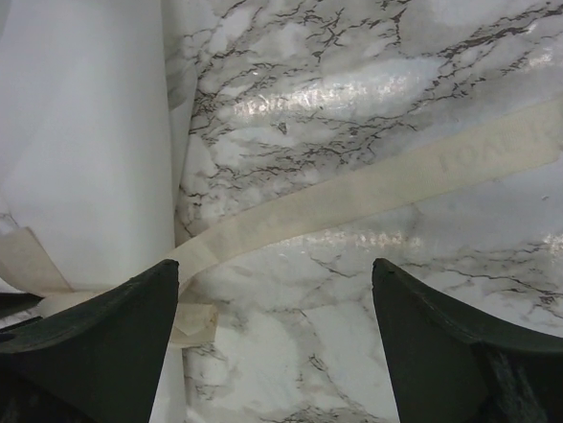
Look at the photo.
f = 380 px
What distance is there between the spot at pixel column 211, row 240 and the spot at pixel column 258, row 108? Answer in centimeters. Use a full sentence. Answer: As the crow flies, the spot at pixel column 211, row 240 to the spot at pixel column 258, row 108 is 9.2 centimetres.
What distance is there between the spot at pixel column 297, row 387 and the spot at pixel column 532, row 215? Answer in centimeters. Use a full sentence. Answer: As the crow flies, the spot at pixel column 297, row 387 to the spot at pixel column 532, row 215 is 18.2 centimetres.
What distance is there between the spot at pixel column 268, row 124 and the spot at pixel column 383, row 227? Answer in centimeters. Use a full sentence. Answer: As the crow flies, the spot at pixel column 268, row 124 to the spot at pixel column 383, row 227 is 8.7 centimetres.
